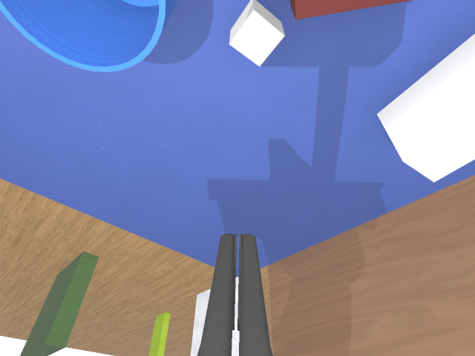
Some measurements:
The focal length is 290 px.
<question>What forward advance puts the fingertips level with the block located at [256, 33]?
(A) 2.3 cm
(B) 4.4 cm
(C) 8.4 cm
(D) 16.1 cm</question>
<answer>(D) 16.1 cm</answer>
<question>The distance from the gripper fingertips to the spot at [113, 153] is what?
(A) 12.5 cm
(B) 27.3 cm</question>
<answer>(B) 27.3 cm</answer>
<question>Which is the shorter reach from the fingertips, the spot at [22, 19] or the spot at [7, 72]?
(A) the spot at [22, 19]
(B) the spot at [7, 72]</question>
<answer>(A) the spot at [22, 19]</answer>
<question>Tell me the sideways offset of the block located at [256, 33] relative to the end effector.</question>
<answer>right by 1.0 cm</answer>
